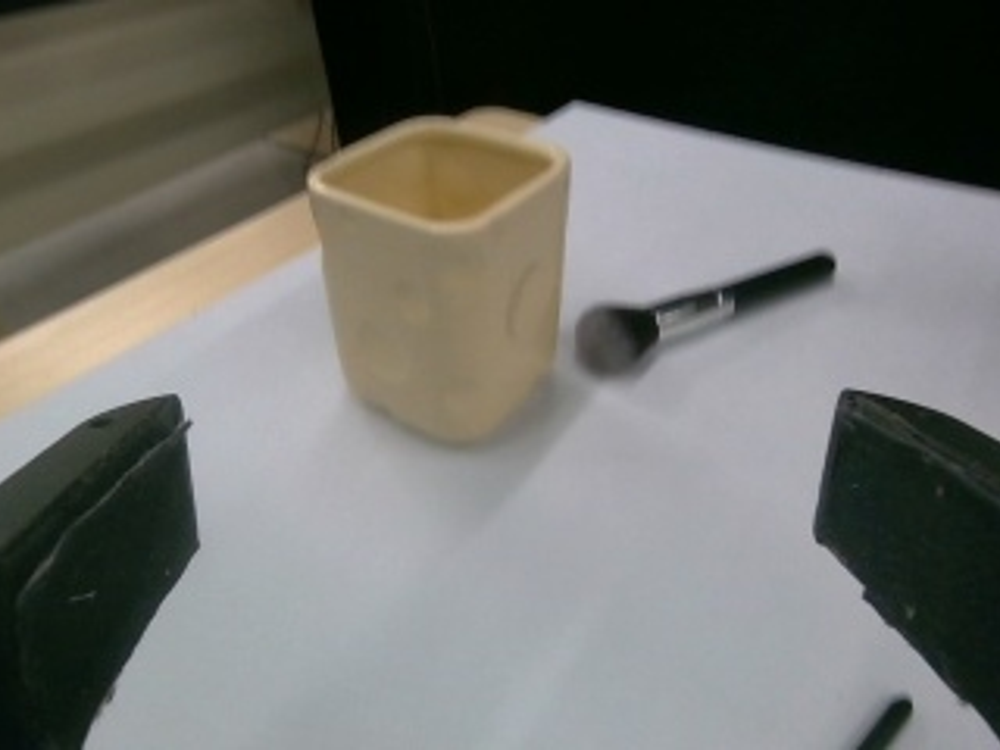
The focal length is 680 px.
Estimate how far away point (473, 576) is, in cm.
24.7
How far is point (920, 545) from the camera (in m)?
0.075
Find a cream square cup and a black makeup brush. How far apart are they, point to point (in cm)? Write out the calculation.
Cream square cup: pixel (439, 195), depth ~ 31.2 cm
Black makeup brush: pixel (620, 332), depth ~ 31.5 cm
Gap in the image plane ~ 10.5 cm
Depth gap = 31.5 - 31.2 = 0.3 cm
Straight-line distance = sqrt(gap in the image plane**2 + depth gap**2) = sqrt(10.5**2 + 0.3**2) = 10.5 cm
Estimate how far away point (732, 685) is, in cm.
21.2
